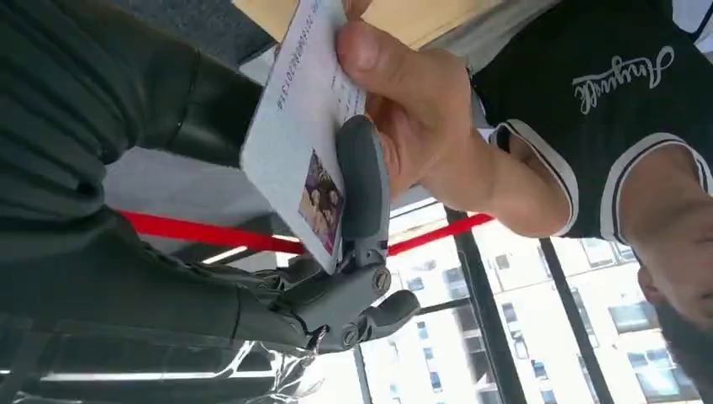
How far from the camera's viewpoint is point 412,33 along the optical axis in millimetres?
550

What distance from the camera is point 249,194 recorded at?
2.91 m

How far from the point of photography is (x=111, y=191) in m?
2.37

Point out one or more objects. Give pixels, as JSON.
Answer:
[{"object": "card", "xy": [307, 125]}]
